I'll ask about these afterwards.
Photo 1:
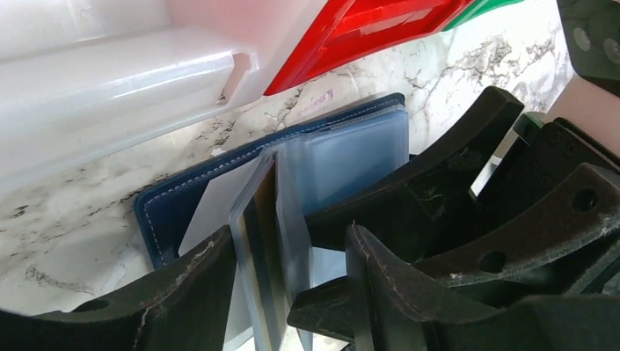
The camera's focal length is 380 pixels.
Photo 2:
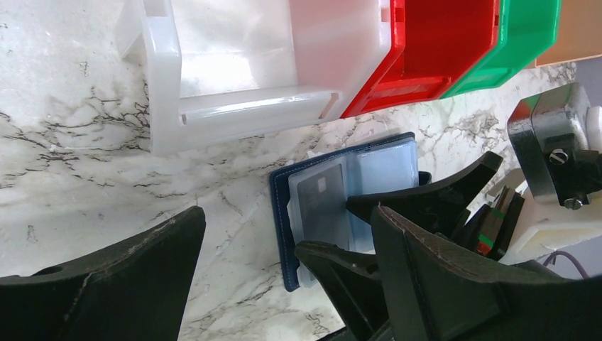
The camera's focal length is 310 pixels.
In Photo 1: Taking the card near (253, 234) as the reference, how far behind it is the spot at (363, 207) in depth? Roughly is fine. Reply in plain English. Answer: The depth gap between the card near (253, 234) and the farther spot at (363, 207) is 4 cm.
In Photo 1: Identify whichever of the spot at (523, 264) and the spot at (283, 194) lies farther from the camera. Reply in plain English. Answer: Of the pair the spot at (523, 264) and the spot at (283, 194), the one farther out is the spot at (283, 194).
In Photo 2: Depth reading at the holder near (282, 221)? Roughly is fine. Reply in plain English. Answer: Relative to the camera, the holder near (282, 221) sits at a depth of 23 cm.
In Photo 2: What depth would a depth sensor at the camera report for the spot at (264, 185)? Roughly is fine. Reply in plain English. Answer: The camera sees the spot at (264, 185) at a depth of 22 cm.
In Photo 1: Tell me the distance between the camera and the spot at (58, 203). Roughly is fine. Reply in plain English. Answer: Looking through the camera, the spot at (58, 203) is about 12 cm away.
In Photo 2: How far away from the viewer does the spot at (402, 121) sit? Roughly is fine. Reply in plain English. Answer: Measured from the camera, the spot at (402, 121) is 30 cm away.
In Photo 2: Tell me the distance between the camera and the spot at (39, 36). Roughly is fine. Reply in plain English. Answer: The distance from the camera to the spot at (39, 36) is 14 cm.
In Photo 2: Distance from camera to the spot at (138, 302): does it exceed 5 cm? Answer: Yes
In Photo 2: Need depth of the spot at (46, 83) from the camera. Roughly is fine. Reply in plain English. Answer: The camera's distance to the spot at (46, 83) comes out to 14 cm.
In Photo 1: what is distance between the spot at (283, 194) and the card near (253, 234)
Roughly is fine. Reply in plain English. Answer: Going straight from the spot at (283, 194) to the card near (253, 234) covers 3 cm.
